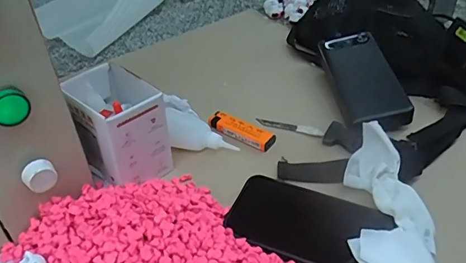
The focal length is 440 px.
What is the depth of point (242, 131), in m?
0.504
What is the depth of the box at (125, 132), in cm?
45.2
